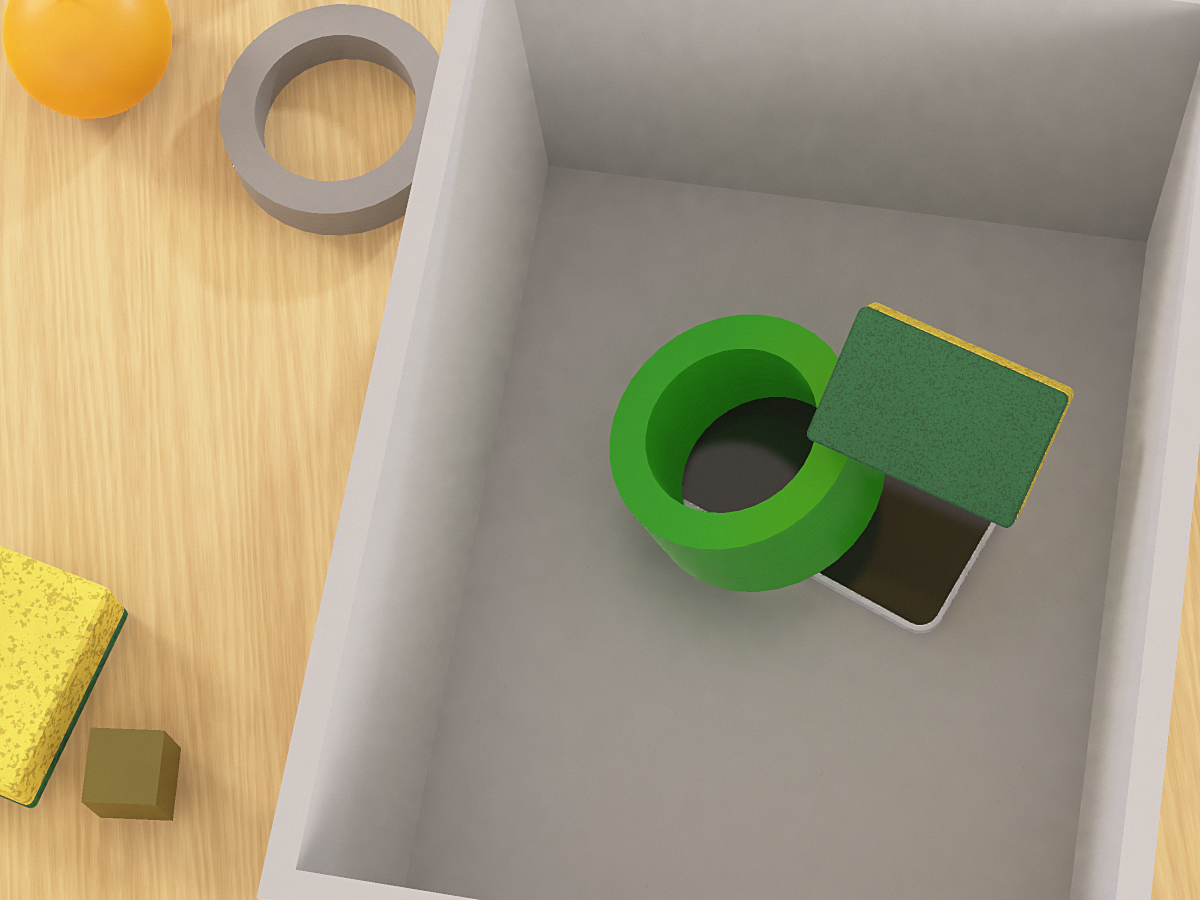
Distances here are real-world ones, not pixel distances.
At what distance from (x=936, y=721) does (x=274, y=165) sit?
39.5 cm

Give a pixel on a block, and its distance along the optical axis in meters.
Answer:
(131, 774), 1.129 meters

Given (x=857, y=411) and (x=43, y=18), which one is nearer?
(x=857, y=411)

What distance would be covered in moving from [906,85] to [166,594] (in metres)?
0.40

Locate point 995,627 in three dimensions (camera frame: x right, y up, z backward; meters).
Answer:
(0.171, -0.077, -1.153)

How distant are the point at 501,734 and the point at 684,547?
12.3 cm

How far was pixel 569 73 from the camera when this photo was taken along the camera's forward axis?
115.1 cm

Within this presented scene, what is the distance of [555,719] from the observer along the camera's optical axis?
3.784 ft

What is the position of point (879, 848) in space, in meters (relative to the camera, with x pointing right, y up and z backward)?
(0.118, -0.168, -1.124)

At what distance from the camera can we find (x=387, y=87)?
1267 mm

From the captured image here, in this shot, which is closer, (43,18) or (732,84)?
(732,84)

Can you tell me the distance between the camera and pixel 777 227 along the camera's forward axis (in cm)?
122.5

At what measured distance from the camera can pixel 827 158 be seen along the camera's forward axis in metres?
1.19

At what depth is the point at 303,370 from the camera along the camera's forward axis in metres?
1.22

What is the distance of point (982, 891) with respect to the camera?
111.5cm

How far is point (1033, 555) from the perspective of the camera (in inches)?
45.78

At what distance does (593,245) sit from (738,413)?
0.360 ft
